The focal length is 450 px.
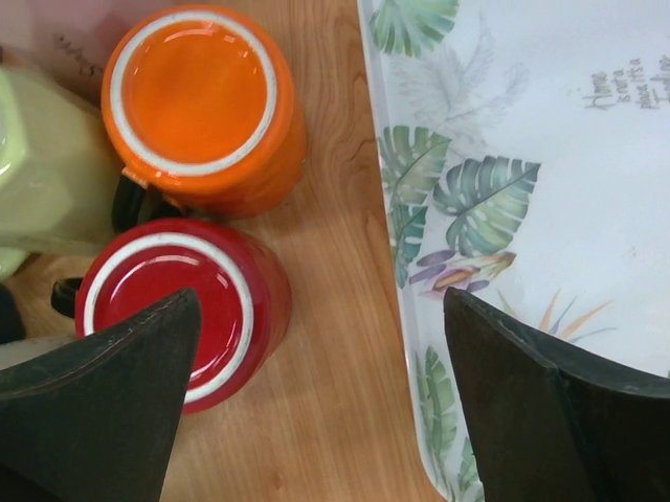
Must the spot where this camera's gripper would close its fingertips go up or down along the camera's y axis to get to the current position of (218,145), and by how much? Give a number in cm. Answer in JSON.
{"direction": "up", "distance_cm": 6.1}

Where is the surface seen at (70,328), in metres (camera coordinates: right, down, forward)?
(-0.158, 0.047, 0.263)

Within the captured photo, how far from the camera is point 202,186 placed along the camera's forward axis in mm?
186

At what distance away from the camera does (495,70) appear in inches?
10.54

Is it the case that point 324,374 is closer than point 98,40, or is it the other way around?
point 98,40

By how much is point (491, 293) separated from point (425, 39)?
15.6 cm

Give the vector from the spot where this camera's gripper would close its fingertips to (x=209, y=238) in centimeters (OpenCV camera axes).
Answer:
(-4.2, -2.2, 3.5)

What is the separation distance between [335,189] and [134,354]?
18.7 centimetres

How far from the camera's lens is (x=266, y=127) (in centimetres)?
18.5

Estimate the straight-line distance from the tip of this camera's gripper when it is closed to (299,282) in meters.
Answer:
0.119

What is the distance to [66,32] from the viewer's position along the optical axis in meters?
0.187

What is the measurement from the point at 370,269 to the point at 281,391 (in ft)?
0.294

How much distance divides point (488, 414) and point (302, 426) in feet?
0.574

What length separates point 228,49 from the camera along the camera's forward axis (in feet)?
0.610

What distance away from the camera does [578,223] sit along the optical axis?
266mm

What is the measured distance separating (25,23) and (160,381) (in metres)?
0.165

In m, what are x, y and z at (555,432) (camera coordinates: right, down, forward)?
(0.039, 0.032, 0.080)

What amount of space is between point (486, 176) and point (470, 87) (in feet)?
0.177

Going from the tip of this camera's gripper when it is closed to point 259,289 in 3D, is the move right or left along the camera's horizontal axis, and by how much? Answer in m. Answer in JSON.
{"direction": "left", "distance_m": 0.023}

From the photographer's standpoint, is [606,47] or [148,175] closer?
[148,175]

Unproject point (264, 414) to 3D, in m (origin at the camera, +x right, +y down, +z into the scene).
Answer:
(-0.042, 0.097, 0.265)

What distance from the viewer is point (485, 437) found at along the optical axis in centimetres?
11.5

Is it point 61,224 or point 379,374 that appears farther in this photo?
point 379,374

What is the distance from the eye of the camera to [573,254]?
0.265 meters

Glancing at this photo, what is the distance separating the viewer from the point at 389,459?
0.872 ft
